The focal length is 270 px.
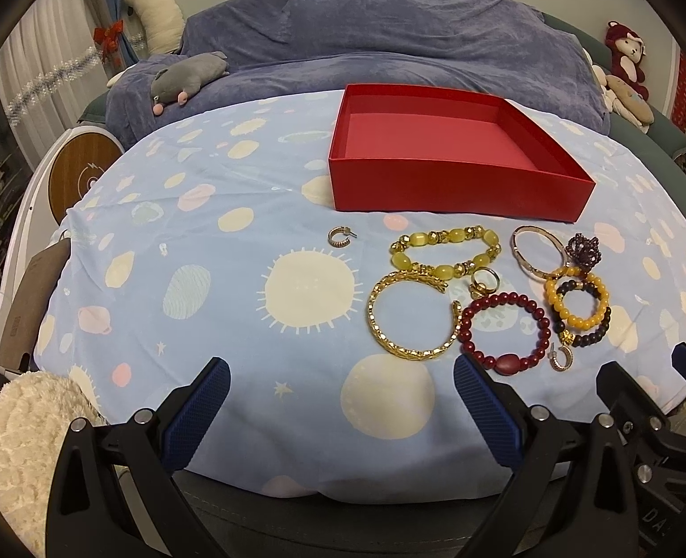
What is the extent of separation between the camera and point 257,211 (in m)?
0.231

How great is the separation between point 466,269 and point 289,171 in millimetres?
198

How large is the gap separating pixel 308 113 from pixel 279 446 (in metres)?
0.430

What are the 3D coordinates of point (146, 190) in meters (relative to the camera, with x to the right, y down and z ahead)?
(-0.272, -0.122, 0.294)

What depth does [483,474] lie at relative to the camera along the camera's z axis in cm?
10.0

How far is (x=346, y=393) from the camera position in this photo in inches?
5.36

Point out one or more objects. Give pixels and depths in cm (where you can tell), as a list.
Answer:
- yellow stone bracelet (446, 252)
- blue sofa blanket (384, 36)
- grey plush (188, 78): 76.0 cm
- red bead bracelet (502, 330)
- gold bangle (411, 317)
- empty red box (455, 196): 19.6 cm

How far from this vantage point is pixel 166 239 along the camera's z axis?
0.732 feet

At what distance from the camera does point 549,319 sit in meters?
0.148

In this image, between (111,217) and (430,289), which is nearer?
(430,289)

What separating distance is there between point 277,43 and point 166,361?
1.470 metres

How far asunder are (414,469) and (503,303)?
11.5cm

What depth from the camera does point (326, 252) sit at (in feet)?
0.640

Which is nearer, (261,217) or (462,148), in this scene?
(261,217)

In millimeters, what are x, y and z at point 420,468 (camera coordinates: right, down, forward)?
(38, 93, 108)

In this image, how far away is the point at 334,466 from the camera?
11.3 cm

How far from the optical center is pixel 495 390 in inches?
3.08

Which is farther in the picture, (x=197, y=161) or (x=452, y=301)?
(x=197, y=161)
